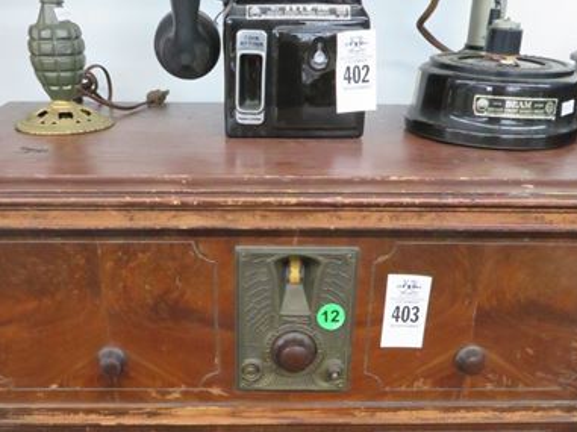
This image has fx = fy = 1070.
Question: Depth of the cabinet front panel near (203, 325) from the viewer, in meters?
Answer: 1.047 metres

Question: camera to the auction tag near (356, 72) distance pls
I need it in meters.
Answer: 1.109 metres

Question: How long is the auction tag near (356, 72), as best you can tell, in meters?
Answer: 0.085 metres

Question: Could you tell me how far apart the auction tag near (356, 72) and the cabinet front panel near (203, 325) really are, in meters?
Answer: 0.313 metres

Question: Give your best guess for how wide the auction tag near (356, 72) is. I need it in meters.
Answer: 0.041 metres

